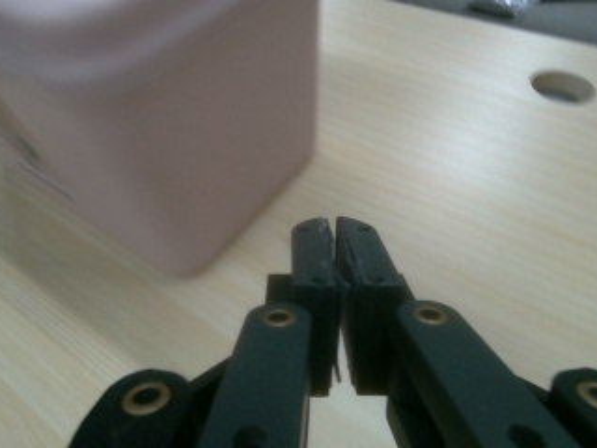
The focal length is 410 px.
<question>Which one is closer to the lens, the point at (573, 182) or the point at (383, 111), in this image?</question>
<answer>The point at (573, 182)</answer>
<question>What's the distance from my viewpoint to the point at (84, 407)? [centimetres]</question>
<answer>Approx. 19.3cm</answer>
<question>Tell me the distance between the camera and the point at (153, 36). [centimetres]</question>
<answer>Approx. 13.6cm</answer>
